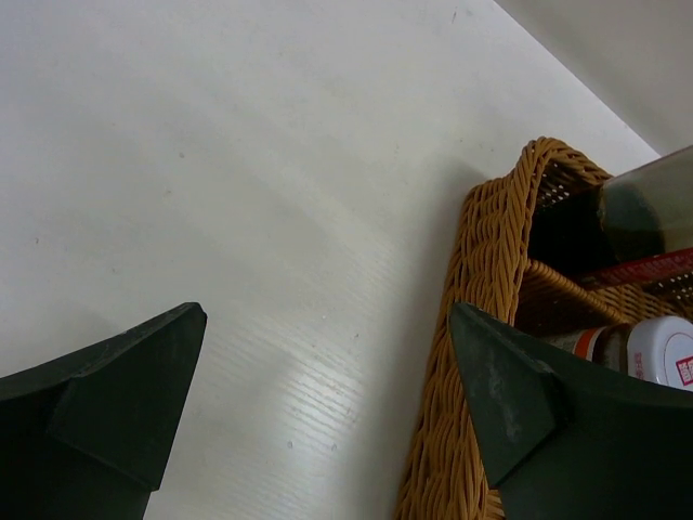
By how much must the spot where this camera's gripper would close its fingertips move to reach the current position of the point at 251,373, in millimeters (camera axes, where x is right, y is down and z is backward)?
(-39, 37, -63)

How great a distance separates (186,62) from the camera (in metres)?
0.248

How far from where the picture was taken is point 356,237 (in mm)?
262

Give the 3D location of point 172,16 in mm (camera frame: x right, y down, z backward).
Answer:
(-100, -150, -252)

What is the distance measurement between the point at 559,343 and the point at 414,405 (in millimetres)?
89

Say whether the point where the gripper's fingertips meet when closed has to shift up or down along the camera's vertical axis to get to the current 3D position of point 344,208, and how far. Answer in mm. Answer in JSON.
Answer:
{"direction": "up", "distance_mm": 52}

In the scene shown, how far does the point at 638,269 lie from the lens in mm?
229

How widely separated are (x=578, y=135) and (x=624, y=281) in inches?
8.61

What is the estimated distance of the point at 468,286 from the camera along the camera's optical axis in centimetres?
25.6

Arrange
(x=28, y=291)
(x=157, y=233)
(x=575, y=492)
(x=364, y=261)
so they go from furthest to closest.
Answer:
(x=364, y=261)
(x=157, y=233)
(x=28, y=291)
(x=575, y=492)

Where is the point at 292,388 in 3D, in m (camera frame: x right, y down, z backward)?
(-0.024, 0.063, -0.219)

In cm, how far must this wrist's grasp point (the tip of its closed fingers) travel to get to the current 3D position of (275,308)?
8.3

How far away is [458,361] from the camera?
14.2 cm

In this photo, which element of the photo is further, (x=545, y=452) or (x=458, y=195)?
(x=458, y=195)

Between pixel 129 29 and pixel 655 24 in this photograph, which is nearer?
pixel 129 29

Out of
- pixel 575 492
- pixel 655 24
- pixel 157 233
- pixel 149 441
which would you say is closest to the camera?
pixel 575 492

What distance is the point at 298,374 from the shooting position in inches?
8.75

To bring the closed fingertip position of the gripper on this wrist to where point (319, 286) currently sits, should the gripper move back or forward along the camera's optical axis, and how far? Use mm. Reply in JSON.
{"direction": "forward", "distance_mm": 93}

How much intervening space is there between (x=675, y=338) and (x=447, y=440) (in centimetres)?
11.8

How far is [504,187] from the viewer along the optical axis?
278 millimetres

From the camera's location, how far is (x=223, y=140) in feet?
0.798

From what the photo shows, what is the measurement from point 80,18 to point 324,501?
0.286 metres

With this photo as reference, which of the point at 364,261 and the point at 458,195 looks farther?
the point at 458,195

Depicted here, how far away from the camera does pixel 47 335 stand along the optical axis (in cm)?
18.1

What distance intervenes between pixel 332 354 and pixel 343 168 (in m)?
0.119

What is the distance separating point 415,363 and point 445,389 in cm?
3.0

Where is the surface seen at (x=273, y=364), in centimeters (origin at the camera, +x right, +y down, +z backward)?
(-3.4, 5.1, -21.8)
